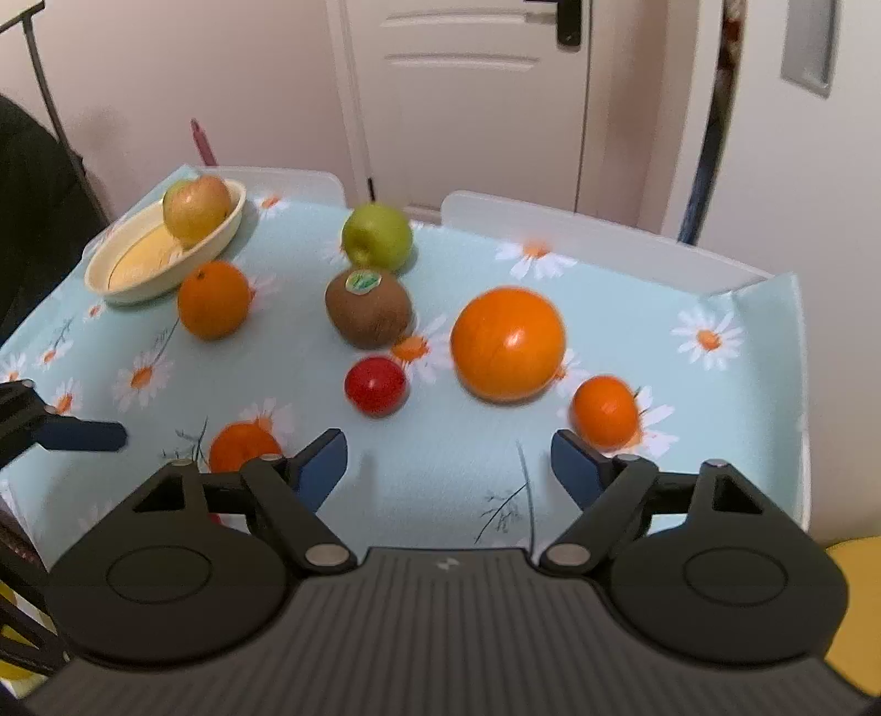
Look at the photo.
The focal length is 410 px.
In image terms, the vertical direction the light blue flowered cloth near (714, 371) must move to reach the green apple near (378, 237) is up.
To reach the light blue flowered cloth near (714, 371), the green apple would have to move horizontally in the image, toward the right.
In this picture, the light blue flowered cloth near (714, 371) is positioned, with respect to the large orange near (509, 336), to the right.
